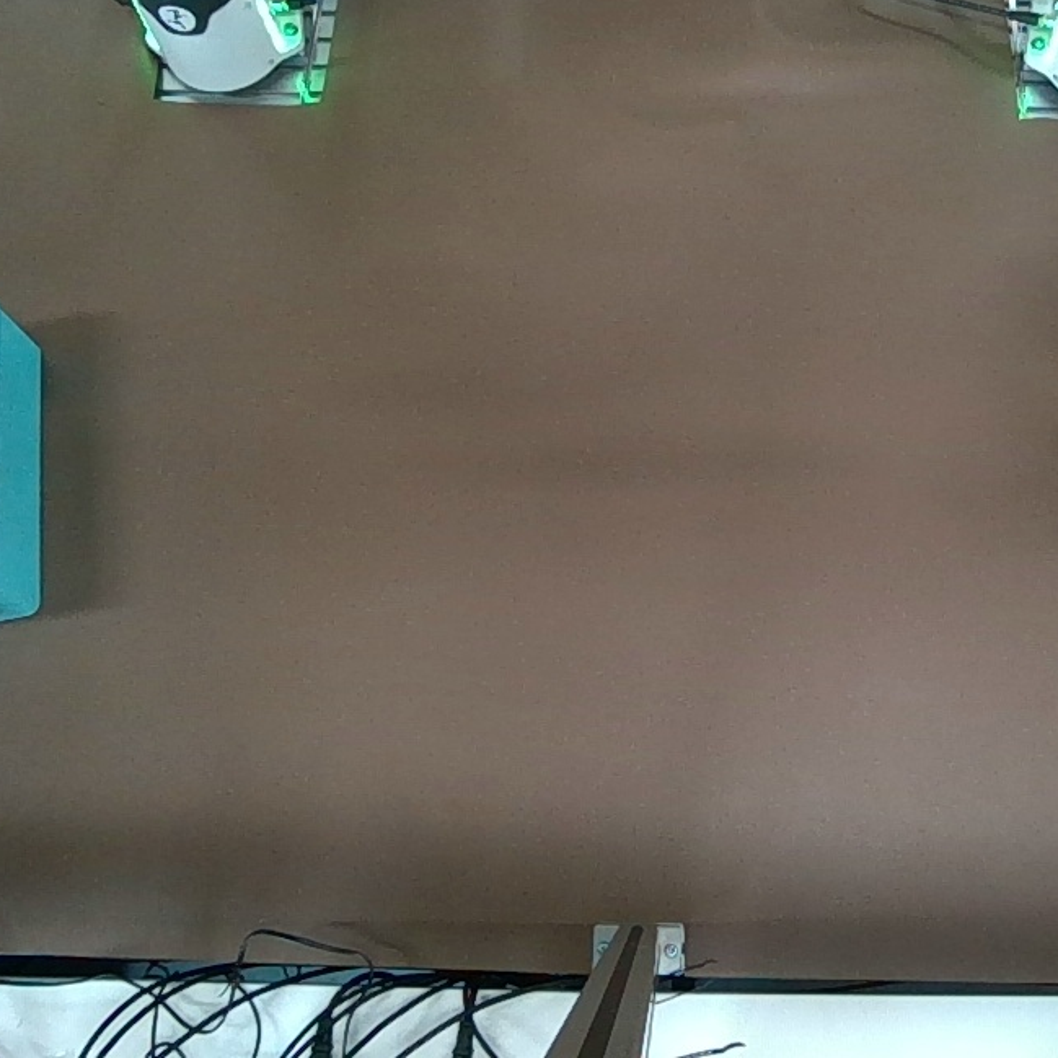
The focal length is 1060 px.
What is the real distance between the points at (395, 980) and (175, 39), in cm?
102.2
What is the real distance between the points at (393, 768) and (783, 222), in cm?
71.0
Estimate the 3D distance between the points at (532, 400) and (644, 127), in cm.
35.2
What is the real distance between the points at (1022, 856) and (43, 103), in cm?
135.0
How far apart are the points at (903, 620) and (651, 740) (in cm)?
27.7
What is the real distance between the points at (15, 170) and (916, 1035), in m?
1.318
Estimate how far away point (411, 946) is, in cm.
95.9
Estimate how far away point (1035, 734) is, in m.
1.020
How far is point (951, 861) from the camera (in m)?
0.986
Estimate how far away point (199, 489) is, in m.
1.100
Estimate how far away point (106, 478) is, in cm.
110.1
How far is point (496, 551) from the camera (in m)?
1.076
